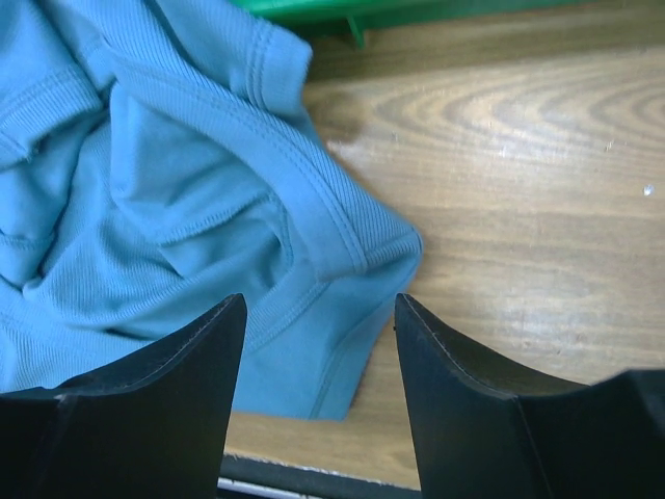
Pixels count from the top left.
Quick one: depth of the spot at x=476, y=399, in cm? Reply in plain English.
Answer: Close to 6.3 cm.
So how far away from us is the spot at x=417, y=393 in this picture, in cm? Reply in plain English.
Answer: 11.0 cm, roughly.
How much depth separates the spot at x=132, y=110 from the spot at x=109, y=186, in cm? Reply in plain English.
Answer: Estimated 2.8 cm.
I'd like the distance from the camera to the spot at x=101, y=200. Use cm. Reply in plain English.
Answer: 21.3 cm, roughly.
camera to the spot at x=365, y=75 distance pls
Use cm. Reply in plain English.
Answer: Roughly 18.7 cm from the viewpoint.
Give me the direct distance from the spot at x=101, y=200 to the spot at x=109, y=186. Use cm. Reply in plain English.
Answer: It comes to 2.3 cm.
Estimate the distance from the camera to the spot at x=467, y=218. Use cm. Reply in plain English.
Answer: Roughly 18.6 cm from the viewpoint.
How far is the spot at x=365, y=75 away from the spot at x=476, y=399, in cm? Reply in plain English.
Answer: ~16.2 cm
